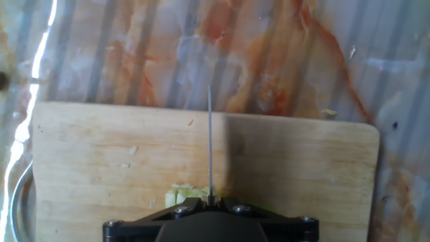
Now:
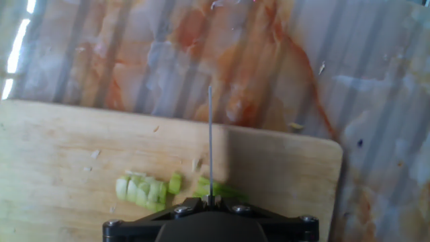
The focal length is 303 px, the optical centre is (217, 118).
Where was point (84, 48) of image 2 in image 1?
[114, 47]
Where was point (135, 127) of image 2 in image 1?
[169, 122]
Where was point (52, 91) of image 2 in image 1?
[85, 91]
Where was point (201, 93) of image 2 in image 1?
[232, 84]
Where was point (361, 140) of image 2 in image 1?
[395, 122]
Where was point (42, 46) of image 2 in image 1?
[73, 48]
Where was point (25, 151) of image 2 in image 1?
[63, 152]
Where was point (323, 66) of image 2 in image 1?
[354, 50]
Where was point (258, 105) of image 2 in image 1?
[289, 93]
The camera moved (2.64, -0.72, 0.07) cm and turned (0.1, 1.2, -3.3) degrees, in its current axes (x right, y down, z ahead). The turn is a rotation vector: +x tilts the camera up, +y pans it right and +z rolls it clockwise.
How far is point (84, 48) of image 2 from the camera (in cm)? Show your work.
In image 1: (114, 47)
Lens distortion: small
Corrected for the turn = (114, 47) rotated by (-0.1, -1.2, 3.3) degrees = (111, 41)
Parallax in x = 111 - 84 = 27 px
Pixels from centre = 111 - 217 = -106 px
Depth = (focal length * move right - pixels from centre * move ahead) / parallax = (303 * 2.64 - (-106) * 0.07) / 27 = (799.92 - (-7.42)) / 27 = 807.34 / 27 = 29.9 cm
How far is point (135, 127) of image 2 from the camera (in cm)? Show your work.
In image 1: (169, 122)
Lens distortion: small
Corrected for the turn = (169, 122) rotated by (-0.1, -1.2, 3.3) degrees = (162, 120)
Parallax in x = 162 - 135 = 27 px
Pixels from centre = 162 - 217 = -55 px
Depth = (focal length * move right - pixels from centre * move ahead) / parallax = (303 * 2.64 - (-55) * 0.07) / 27 = (799.92 - (-3.85)) / 27 = 803.77 / 27 = 29.8 cm
